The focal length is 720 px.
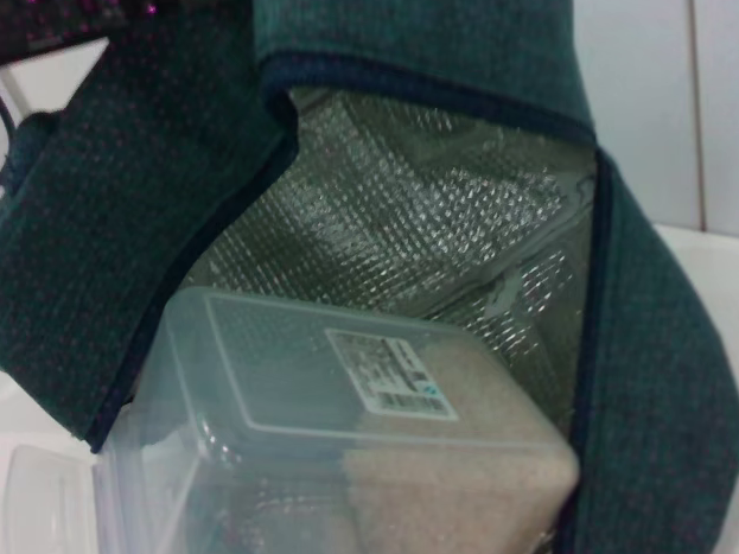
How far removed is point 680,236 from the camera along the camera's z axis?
34.8 cm

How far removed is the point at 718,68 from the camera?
0.951 ft

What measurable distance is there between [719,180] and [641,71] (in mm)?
59

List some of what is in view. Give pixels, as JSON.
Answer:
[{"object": "bag", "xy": [132, 208]}, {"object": "lunch box", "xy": [345, 434]}]

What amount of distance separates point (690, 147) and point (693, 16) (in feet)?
0.194

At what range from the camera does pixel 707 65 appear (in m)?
0.293

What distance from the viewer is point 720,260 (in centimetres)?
33.1

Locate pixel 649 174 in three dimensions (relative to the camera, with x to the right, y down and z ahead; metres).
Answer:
(0.133, -0.048, 0.343)

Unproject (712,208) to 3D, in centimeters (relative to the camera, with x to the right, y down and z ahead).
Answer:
(15.7, -3.1, 33.0)

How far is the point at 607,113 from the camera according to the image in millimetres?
342

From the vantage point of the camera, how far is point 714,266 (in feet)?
1.081

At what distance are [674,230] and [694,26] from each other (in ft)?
0.333

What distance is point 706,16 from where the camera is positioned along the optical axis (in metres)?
0.281

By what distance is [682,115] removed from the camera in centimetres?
31.4
